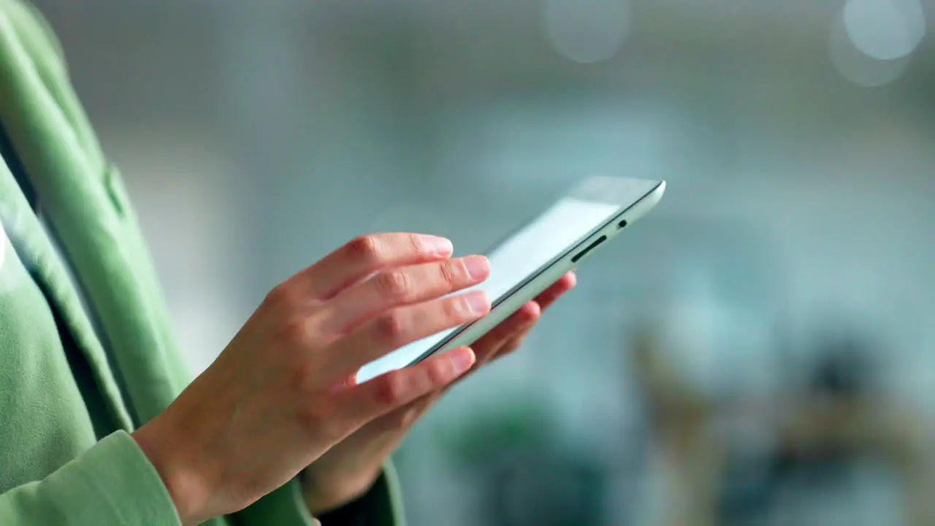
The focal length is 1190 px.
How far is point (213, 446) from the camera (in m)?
0.499
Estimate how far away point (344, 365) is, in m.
0.501
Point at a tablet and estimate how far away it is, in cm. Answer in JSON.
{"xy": [540, 257], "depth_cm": 62.8}
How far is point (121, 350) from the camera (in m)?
0.611
